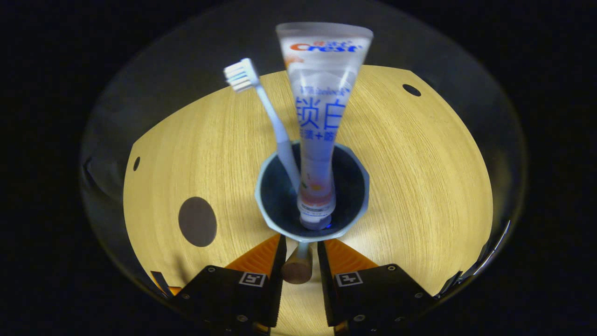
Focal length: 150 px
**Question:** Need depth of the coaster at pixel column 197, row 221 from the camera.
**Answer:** Depth: 18.3 centimetres.

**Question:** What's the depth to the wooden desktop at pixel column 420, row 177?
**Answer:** The camera is 18.0 centimetres from the wooden desktop at pixel column 420, row 177.

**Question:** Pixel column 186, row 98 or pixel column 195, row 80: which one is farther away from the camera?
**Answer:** Looks like pixel column 186, row 98.

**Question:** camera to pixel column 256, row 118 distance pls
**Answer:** I'd say 24.5 centimetres.

